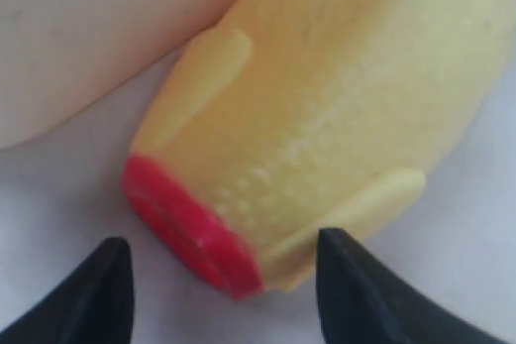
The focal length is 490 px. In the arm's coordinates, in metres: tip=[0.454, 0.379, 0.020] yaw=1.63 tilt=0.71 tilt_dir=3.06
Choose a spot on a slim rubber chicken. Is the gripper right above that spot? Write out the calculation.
Slim rubber chicken: pixel (306, 116)
Where the gripper would land: (226, 275)
Offset right in the picture ≈ 0.016 m
Offset up in the picture ≈ 0.037 m
Picture right, in the arm's axes = (cos(yaw), sin(yaw)) = (cos(1.63), sin(1.63)) = (-0.059, 0.998)
Picture up, in the arm's axes = (-sin(yaw), cos(yaw)) = (-0.998, -0.059)
Move = offset right × picture right + offset up × picture up = 0.016 × (-0.059, 0.998) + 0.037 × (-0.998, -0.059) = (-0.038, 0.014) m
Goal = tip + move = (0.454, 0.379) + (-0.038, 0.014) = (0.416, 0.393) m
Distance to move = √((-0.038)² + 0.014²) = 0.040 m
Lined up (within 0.02 m)? 0.040 ≥ 0.02, so no
